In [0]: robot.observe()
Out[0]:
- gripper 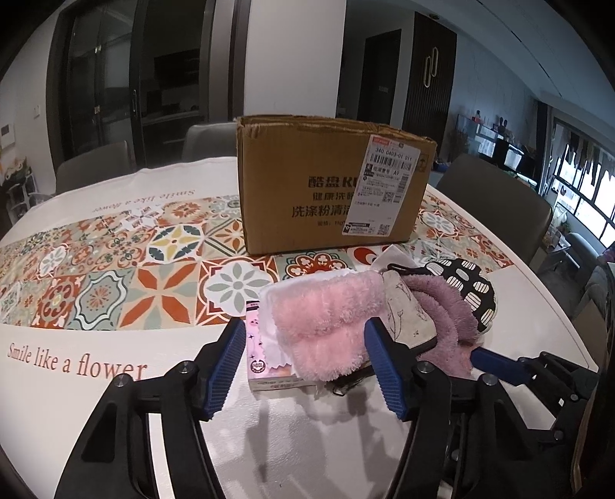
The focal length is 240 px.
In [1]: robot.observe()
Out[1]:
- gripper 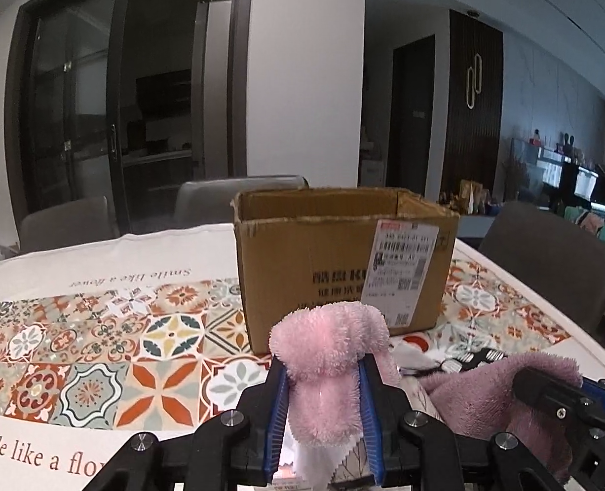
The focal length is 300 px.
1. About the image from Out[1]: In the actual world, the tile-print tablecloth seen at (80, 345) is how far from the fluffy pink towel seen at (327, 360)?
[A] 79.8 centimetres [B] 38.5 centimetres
[B] 38.5 centimetres
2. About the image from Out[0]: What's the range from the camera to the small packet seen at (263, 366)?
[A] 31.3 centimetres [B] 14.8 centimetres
[B] 14.8 centimetres
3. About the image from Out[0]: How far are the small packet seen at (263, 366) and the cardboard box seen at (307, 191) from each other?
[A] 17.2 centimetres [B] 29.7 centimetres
[A] 17.2 centimetres
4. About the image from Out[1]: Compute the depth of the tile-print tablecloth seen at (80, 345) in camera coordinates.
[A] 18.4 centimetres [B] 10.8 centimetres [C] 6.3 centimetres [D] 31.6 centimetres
[D] 31.6 centimetres
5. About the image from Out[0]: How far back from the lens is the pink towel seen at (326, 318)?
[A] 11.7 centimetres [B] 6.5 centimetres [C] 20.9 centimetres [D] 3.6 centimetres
[A] 11.7 centimetres
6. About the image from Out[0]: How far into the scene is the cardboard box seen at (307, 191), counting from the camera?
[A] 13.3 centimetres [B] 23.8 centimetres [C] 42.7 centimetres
[B] 23.8 centimetres
